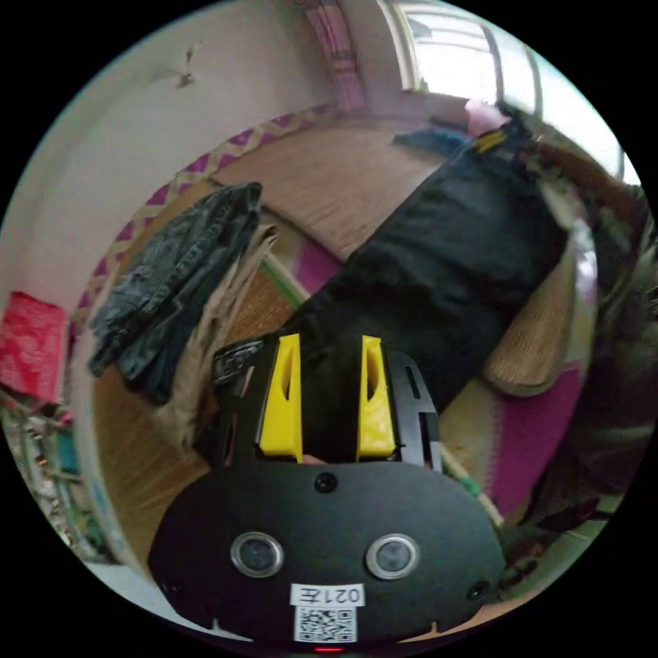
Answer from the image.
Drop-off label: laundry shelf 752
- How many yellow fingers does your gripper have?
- Two yellow fingers.
- Which is at less depth: the spot at [168, 417] or the pants seen at [445, 253]?
- Comparing the spot at [168, 417] and the pants seen at [445, 253], the smaller distance from the camera belongs to the spot at [168, 417].
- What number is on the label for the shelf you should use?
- The shelf number is 752.
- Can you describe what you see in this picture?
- A black gripper with yellow fingers reaches over black pants spread on a woven surface, with a small pile of other clothes to the left and a bright window at the upper right.
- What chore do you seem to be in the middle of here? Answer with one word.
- Folding
